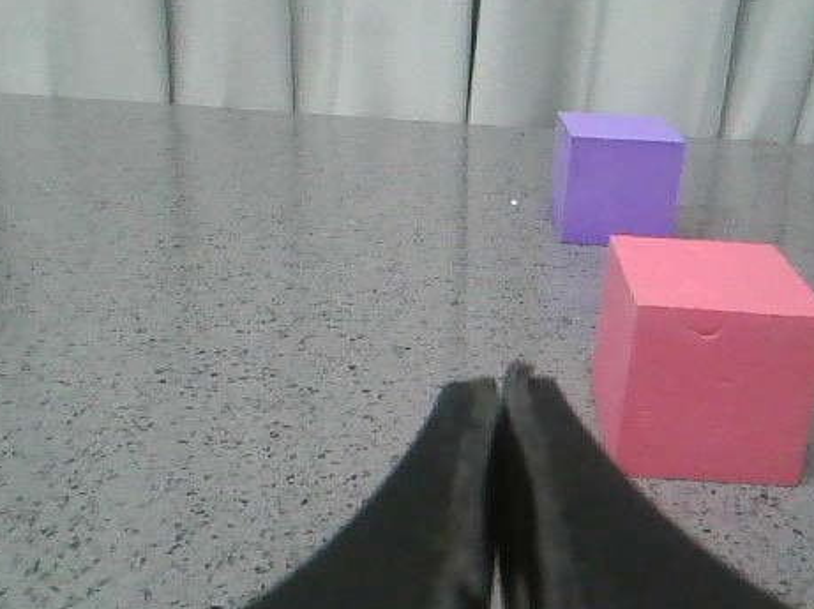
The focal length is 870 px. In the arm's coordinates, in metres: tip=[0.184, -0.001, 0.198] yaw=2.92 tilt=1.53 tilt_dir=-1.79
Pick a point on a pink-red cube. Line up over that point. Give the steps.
Pink-red cube: at (714, 329)
Where the gripper would land: below the image
Error right in the image ≈ 0.071 m
Error up in the image ≈ 0.136 m
Image right, in the arm's axes = (cos(yaw), sin(yaw)) = (cos(2.92), sin(2.92)) = (-0.976, 0.220)
Image up, in the arm's axes = (-sin(yaw), cos(yaw)) = (-0.220, -0.976)
Move = error right × image right + error up × image up = 0.071 × (-0.976, 0.220) + 0.136 × (-0.220, -0.976) = (-0.099, -0.117) m
Target = tip + move = (0.184, -0.001) + (-0.099, -0.117) = (0.085, -0.118) m
Distance to move = √((-0.099)² + (-0.117)²) = 0.153 m
Lined up before the move (within 0.02 m)? 0.153 ≥ 0.02, so no
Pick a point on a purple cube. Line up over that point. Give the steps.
Purple cube: at (620, 161)
Where the gripper would land: below the image
Error right in the image ≈ 0.074 m
Error up in the image ≈ 0.343 m
Image right, in the arm's axes = (cos(yaw), sin(yaw)) = (cos(2.92), sin(2.92)) = (-0.976, 0.220)
Image up, in the arm's axes = (-sin(yaw), cos(yaw)) = (-0.220, -0.976)
Move = error right × image right + error up × image up = 0.074 × (-0.976, 0.220) + 0.343 × (-0.220, -0.976) = (-0.148, -0.318) m
Target = tip + move = (0.184, -0.001) + (-0.148, -0.318) = (0.036, -0.319) m
Distance to move = √((-0.148)² + (-0.318)²) = 0.351 m
Lined up before the move (within 0.02 m)? 0.351 ≥ 0.02, so no
